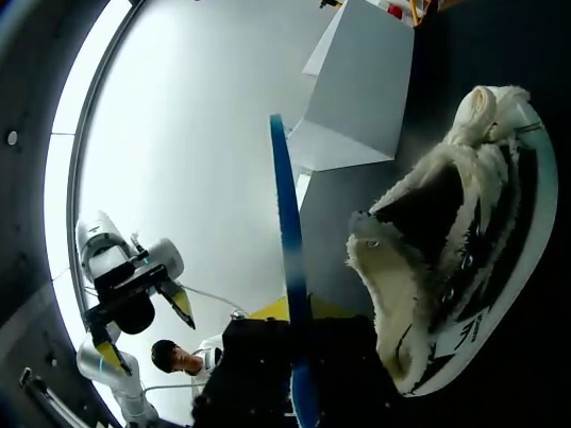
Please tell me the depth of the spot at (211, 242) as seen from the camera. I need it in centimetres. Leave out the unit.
153.8
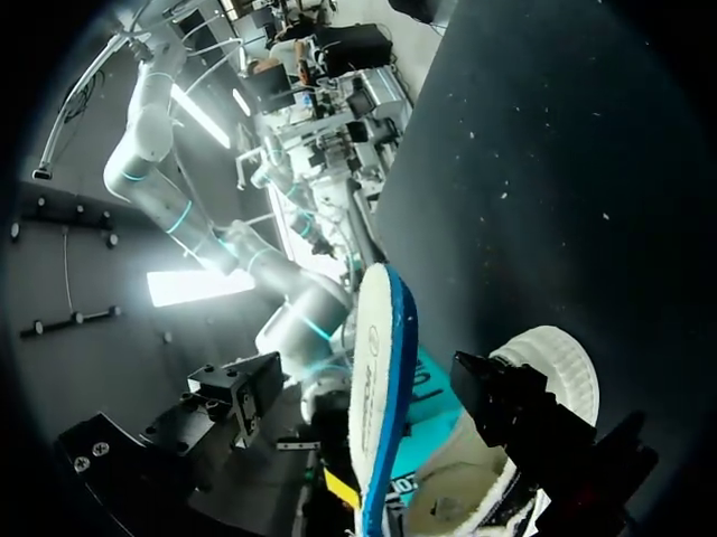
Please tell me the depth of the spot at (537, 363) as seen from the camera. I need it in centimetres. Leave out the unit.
8.5
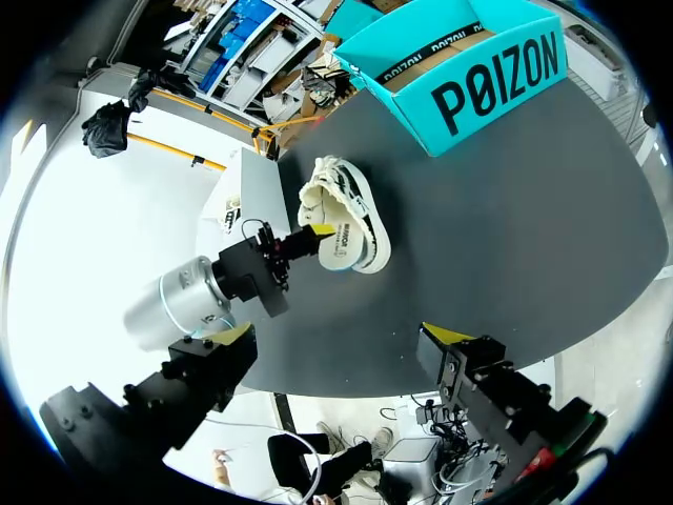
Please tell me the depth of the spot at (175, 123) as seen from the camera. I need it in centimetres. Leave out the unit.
137.9
